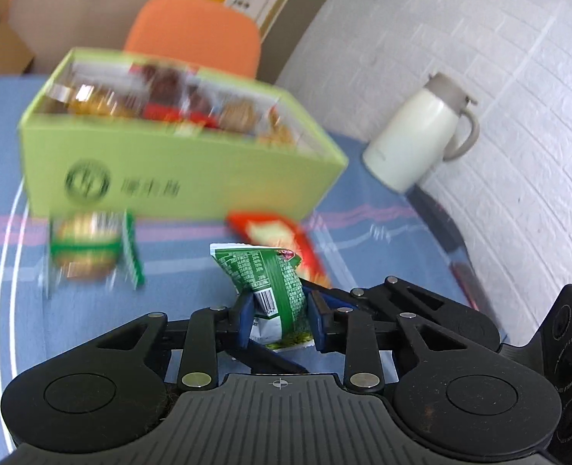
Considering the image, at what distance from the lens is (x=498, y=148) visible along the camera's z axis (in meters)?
0.45

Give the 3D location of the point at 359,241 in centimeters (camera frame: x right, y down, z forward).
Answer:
(9.5, 1.1, 36.3)

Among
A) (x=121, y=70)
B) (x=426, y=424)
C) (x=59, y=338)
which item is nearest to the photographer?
(x=426, y=424)

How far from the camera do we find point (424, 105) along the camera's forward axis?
1.522 ft

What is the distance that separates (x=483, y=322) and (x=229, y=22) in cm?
77.4

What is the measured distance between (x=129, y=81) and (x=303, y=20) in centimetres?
95.4

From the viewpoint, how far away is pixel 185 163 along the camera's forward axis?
0.638ft

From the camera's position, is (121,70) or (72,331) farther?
(121,70)

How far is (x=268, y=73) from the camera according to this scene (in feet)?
3.46

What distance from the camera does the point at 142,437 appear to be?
0.127 ft

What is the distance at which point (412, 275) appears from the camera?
0.38 m

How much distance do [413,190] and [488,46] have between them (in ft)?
1.35

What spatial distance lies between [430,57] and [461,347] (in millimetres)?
745

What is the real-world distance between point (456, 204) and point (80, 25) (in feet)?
3.31

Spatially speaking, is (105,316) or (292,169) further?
(292,169)

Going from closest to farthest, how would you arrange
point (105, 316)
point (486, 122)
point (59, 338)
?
point (59, 338), point (105, 316), point (486, 122)

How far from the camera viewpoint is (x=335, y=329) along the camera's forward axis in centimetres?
10.1

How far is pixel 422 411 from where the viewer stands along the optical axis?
0.05 metres

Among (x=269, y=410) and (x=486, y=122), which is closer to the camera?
(x=269, y=410)

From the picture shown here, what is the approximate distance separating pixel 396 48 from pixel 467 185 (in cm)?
42.9

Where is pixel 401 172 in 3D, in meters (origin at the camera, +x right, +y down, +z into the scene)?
(0.234, -0.120, 0.536)

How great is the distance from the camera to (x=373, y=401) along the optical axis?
52 mm

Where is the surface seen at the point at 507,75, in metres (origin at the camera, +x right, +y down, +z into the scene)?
(0.479, -0.338, 0.406)
